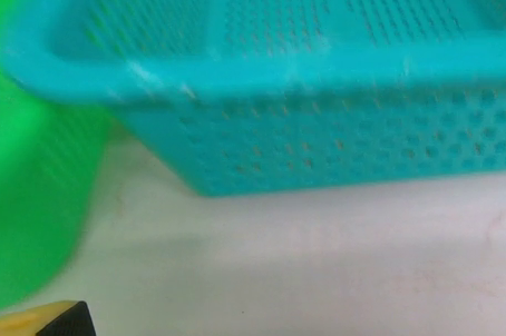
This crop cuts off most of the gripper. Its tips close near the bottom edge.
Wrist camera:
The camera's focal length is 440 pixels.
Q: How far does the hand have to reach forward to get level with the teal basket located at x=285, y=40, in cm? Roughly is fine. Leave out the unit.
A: 24
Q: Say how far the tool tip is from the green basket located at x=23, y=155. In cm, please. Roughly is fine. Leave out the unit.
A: 9
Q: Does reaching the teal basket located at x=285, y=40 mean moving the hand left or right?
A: left
